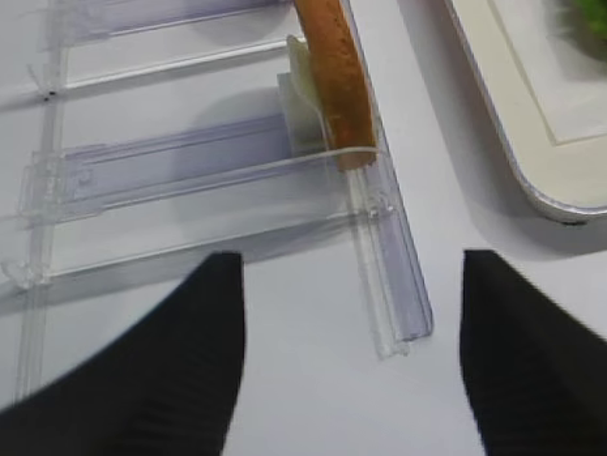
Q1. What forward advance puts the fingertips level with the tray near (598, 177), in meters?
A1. 0.184 m

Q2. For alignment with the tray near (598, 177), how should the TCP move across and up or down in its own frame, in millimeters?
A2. Right by 123 mm and down by 58 mm

